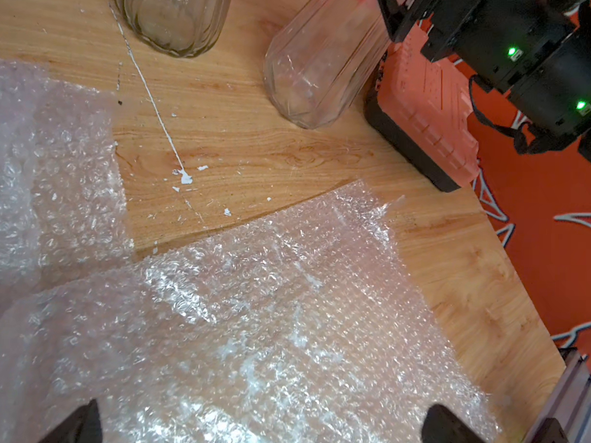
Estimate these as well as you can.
How far does pixel [11, 415] lie from the point of view of this shot? Roughly is fine.
I'd say 14 centimetres.
How far from the camera would you say pixel [35, 38] is? Roughly is fine.
Depth: 23 centimetres.
Please give distance of pixel [160, 112] from pixel [35, 38]. Roughly is fine.
Straight line: 10 centimetres.
Would pixel [160, 112] be farther from the viewpoint than pixel [473, 384]?
No
Which has the larger distance to the camera, pixel [131, 333] or pixel [346, 405]?
Pixel [346, 405] is the more distant one.
Compute the depth of pixel [578, 413] in camera coordinates. Roughly is fine.
Roughly 51 centimetres.
